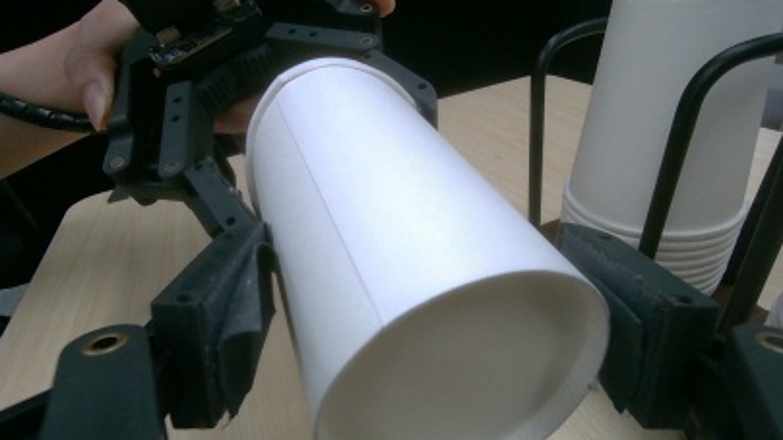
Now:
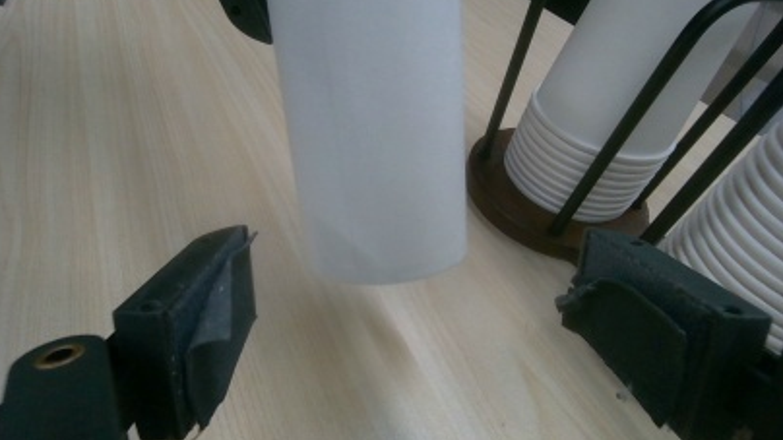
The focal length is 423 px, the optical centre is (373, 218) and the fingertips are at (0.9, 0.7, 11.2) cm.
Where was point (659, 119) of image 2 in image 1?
[703, 188]
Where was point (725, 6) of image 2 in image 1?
[718, 69]
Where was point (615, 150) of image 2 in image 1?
[659, 229]
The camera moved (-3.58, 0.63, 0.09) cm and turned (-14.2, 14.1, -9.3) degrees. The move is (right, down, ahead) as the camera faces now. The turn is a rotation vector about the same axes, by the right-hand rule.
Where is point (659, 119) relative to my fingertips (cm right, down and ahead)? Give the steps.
Same point in image 1: (703, 188)
Lens distortion: small
Corrected for the turn = (703, 188) rotated by (14.2, -14.1, 9.3) degrees = (576, 132)
Parallax in x = 576 − 659 = -83 px
Pixels from centre = 576 − 373 = 203 px
Depth = (focal length × move right − pixels from centre × move ahead) ÷ parallax = (423 × (-3.58) − 203 × 0.09) ÷ (-83) = (-1514.34 − 18.27) ÷ (-83) = -1532.61 ÷ (-83) = 18.5 cm
Right of the camera ≈ 12.7 cm
Down from the camera ≈ -4.4 cm
From the fingertips = (right, down, depth) − fingertips = (12.7, -4.4, 18.5) − (0.9, 0.7, 11.2) = (11.8, -5.1, 7.3) cm
Is that point where the fingertips would close? no
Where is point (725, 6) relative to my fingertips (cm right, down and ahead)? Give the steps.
Same point in image 1: (718, 69)
Lens distortion: small
Corrected for the turn = (718, 69) rotated by (14.2, -14.1, 9.3) degrees = (620, 23)
Parallax in x = 620 − 725 = -105 px
Pixels from centre = 620 − 373 = 247 px
Depth = (focal length × move right − pixels from centre × move ahead) ÷ parallax = (423 × (-3.58) − 247 × 0.09) ÷ (-105) = (-1514.34 − 22.23) ÷ (-105) = -1536.57 ÷ (-105) = 14.6 cm
Right of the camera ≈ 12.3 cm
Down from the camera ≈ -7.4 cm
From the fingertips = (right, down, depth) − fingertips = (12.3, -7.4, 14.6) − (0.9, 0.7, 11.2) = (11.4, -8.1, 3.4) cm
Is that point where the fingertips would close? no
